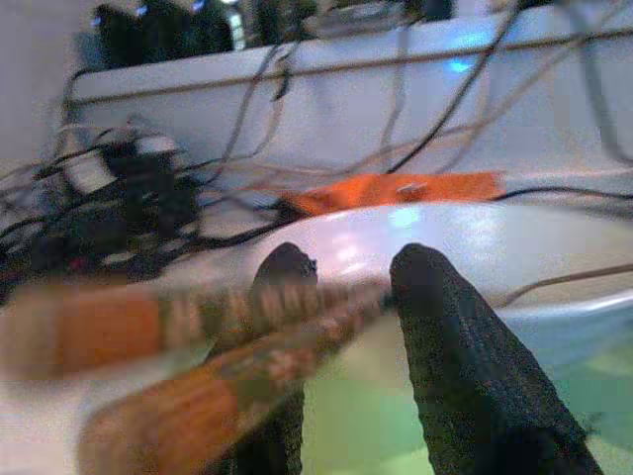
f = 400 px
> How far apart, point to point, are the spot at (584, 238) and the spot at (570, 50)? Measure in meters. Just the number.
0.405
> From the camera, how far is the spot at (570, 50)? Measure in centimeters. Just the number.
47.1
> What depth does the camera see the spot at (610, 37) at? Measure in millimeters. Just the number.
461
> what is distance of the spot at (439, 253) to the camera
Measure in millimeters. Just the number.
92
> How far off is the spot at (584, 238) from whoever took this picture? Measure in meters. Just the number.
0.184
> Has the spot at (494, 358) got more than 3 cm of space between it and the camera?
Yes.
